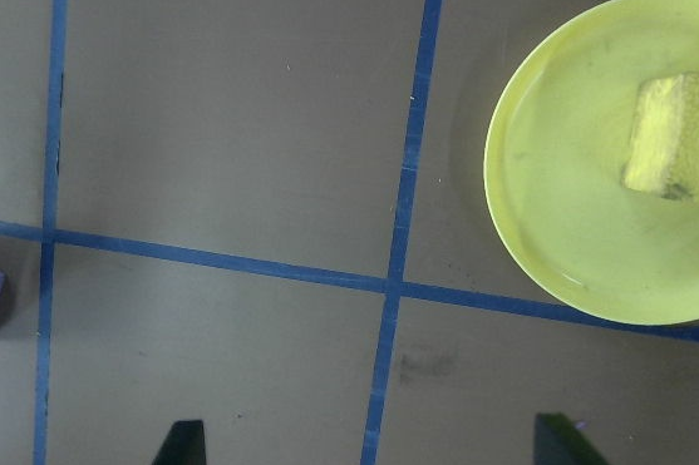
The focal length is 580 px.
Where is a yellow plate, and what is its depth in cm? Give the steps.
Position in the image: (546, 169)
Endpoints: (602, 4), (602, 317)
Span in the image = 317 - 4 = 313 px
Real span ≈ 17.6 cm
Distance from the camera = focal length * real span / span in the image = 580 * 17.6 / 313 = 32.6 cm
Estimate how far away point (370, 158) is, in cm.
35.0
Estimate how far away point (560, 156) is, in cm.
33.5
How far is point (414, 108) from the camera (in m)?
0.342
